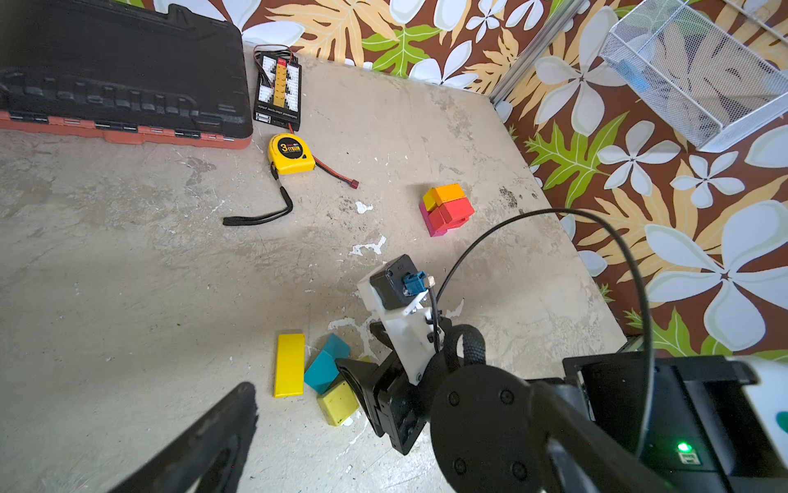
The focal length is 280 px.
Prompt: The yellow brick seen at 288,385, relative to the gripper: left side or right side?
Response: left

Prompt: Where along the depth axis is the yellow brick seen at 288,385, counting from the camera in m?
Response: 0.285 m

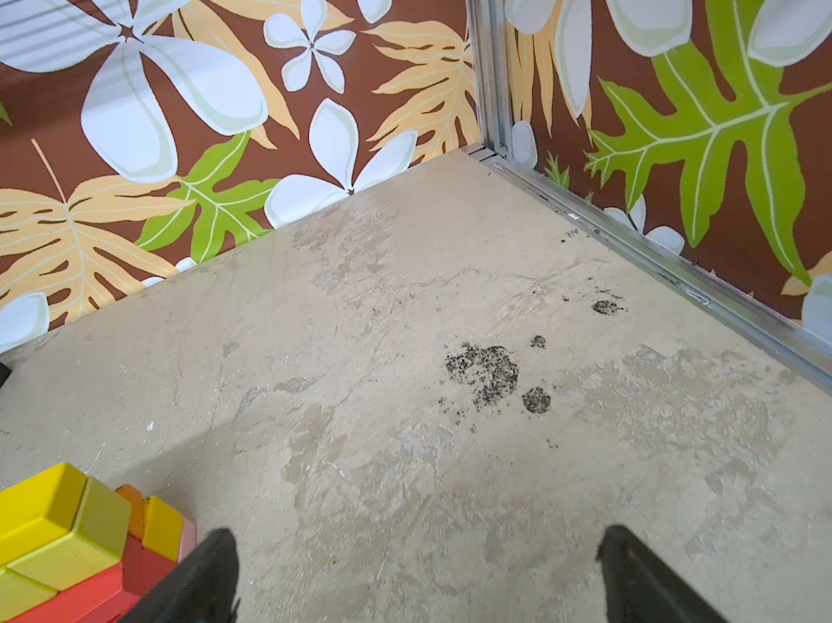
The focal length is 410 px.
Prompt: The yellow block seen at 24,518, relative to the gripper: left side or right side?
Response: left

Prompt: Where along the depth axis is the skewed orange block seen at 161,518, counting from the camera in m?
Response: 0.233 m

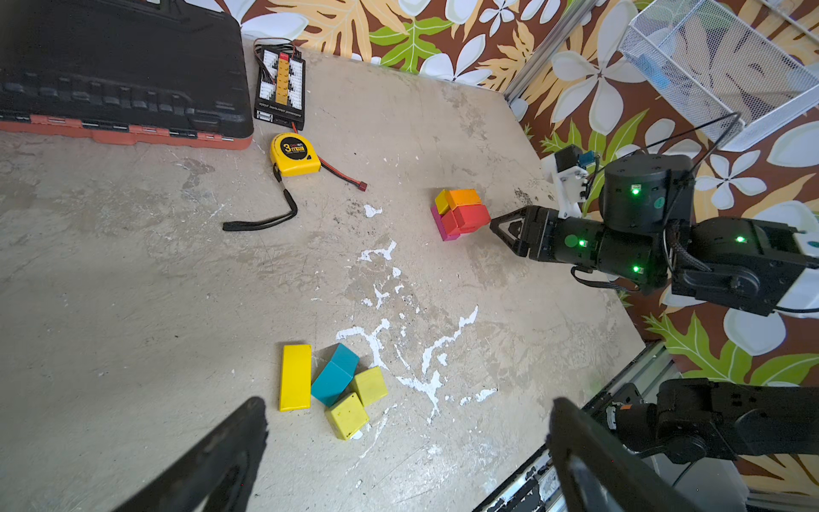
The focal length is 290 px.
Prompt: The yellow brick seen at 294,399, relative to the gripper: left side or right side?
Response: left

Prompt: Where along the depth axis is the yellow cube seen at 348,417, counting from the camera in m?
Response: 0.286 m

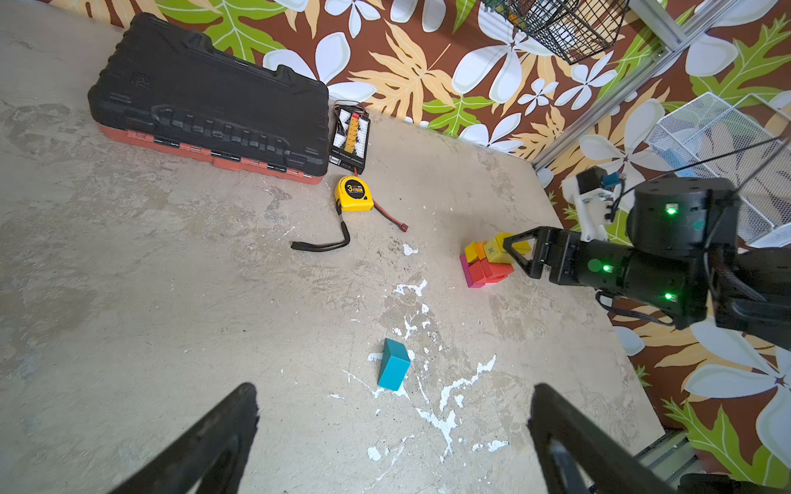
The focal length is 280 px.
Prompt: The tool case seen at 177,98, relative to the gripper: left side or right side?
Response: left

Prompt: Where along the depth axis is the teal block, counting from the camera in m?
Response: 0.349 m

